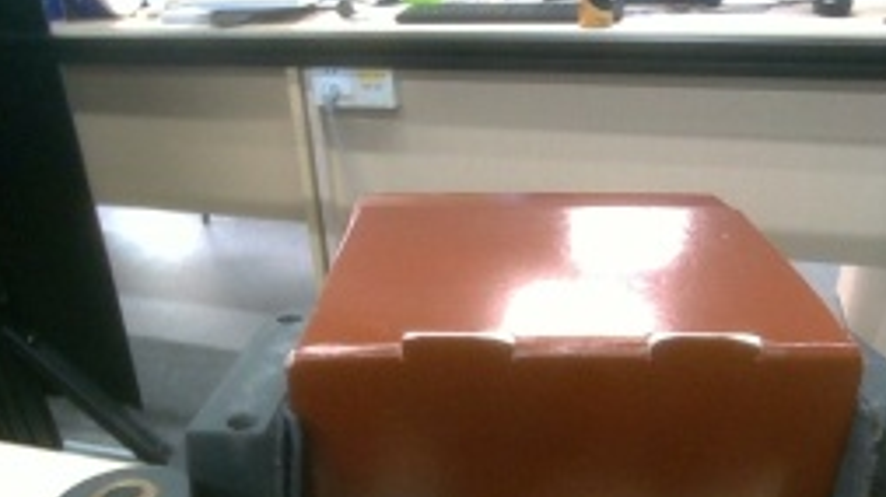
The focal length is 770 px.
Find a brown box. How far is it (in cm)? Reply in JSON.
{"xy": [572, 376], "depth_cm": 7.4}
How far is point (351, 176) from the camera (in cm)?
161.0
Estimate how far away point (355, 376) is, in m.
0.074
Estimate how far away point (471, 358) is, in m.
0.073
